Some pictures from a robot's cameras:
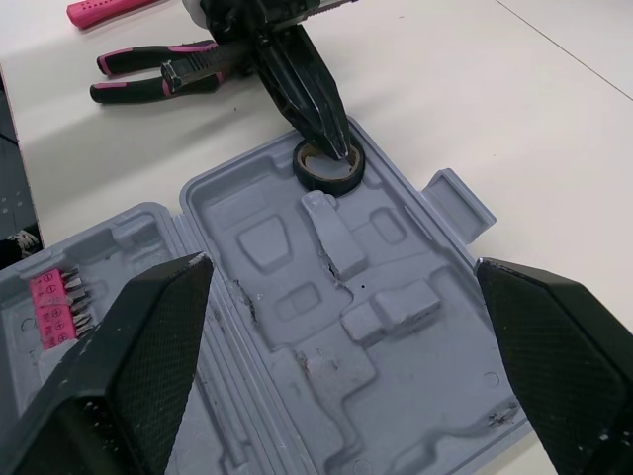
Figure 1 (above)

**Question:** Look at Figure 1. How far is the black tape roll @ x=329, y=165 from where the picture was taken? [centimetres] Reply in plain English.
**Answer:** 24.1 cm.

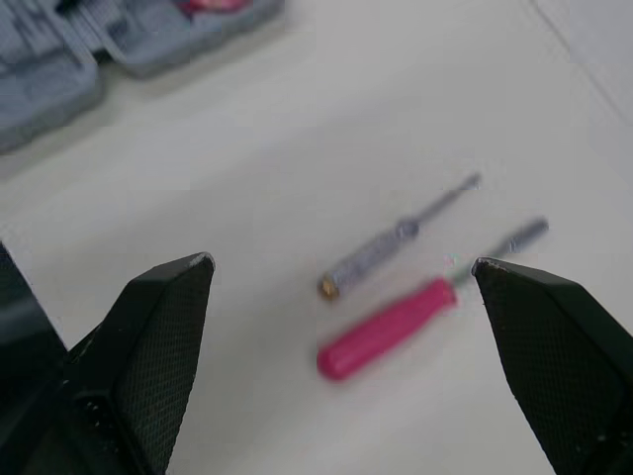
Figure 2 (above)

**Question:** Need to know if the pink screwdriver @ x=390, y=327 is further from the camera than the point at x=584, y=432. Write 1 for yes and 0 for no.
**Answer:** 1

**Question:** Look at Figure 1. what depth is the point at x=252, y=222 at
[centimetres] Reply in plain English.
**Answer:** The point at x=252, y=222 sits about 23.5 cm away.

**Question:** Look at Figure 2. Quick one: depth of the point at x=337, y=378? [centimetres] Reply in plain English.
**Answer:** Roughly 20.5 cm.

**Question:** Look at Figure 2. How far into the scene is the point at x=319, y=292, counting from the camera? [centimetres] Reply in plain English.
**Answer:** 22.5 cm or so.

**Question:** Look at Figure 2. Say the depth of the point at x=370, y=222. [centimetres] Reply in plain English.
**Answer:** The camera is 23.9 cm from the point at x=370, y=222.

